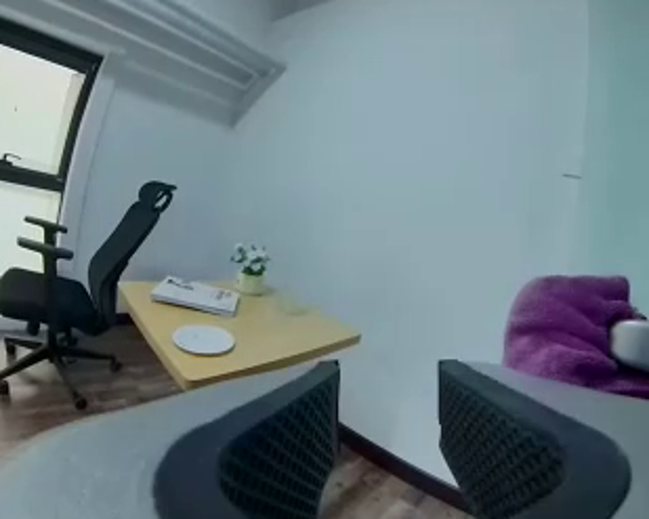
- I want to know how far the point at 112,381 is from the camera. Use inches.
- approximately 64.7 inches
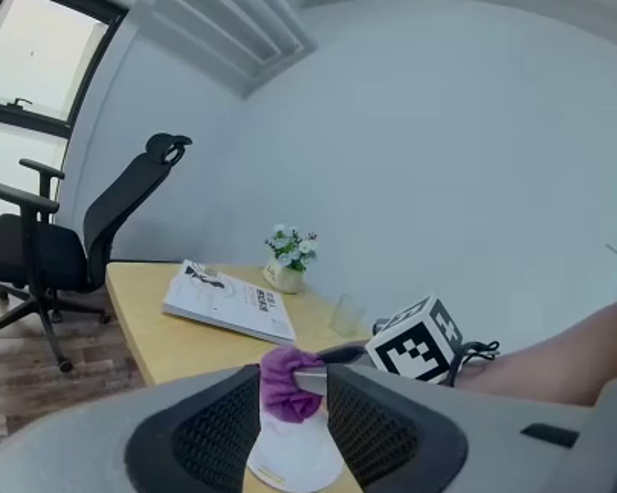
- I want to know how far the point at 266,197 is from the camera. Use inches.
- approximately 56.8 inches
